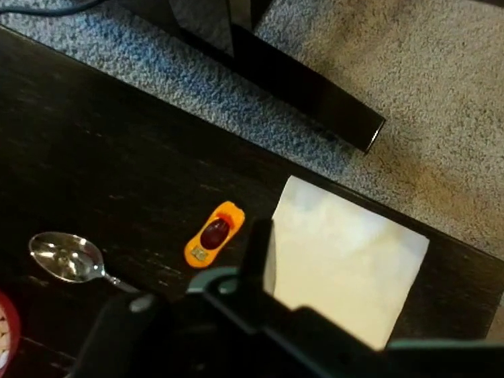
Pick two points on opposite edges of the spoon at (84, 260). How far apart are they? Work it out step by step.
Actual size ≈ 4.0 cm
Opposite edges: (80, 282), (89, 241)
Apparent size = sqrt((89 - 80)^2 + (282 - 241)^2) = 42 px
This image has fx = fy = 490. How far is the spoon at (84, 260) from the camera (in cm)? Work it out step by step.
Distance = focal length * actual size / apparent size = 490 * 4.0 / 42 = 46.7 cm
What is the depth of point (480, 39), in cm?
99.0
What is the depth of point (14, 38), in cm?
49.7
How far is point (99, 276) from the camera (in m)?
0.48
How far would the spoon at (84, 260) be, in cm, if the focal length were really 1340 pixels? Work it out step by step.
Distance = focal length * actual size / apparent size = 1340 * 4.0 / 42 = 127.6 cm
